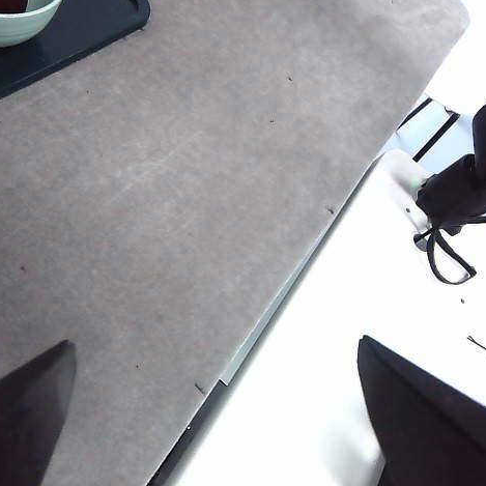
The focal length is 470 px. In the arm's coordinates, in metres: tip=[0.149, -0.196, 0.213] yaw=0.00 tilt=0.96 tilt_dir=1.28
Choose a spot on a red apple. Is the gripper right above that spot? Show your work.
Red apple: pixel (6, 4)
Going straight down, the gripper lands at: (96, 450)
Offset right in the picture ≈ -0.110 m
Offset up in the picture ≈ 0.281 m
Picture right, in the arm's axes = (cos(yaw), sin(yaw)) = (cos(0.00), sin(0.00)) = (1.000, 0.000)
Picture up, in the arm's axes = (-sin(yaw), cos(yaw)) = (0.000, 1.000)
Move = offset right · picture right + offset up · picture up = -0.110 · (1.000, 0.000) + 0.281 · (0.000, 1.000) = (-0.110, 0.281) m
New position = tip + move = (0.149, -0.196) + (-0.110, 0.281) = (0.039, 0.085) m
Length of the move = √((-0.110)² + 0.281²) = 0.302 m
Lined up (within 0.02 m)? 0.302 ≥ 0.02, so no
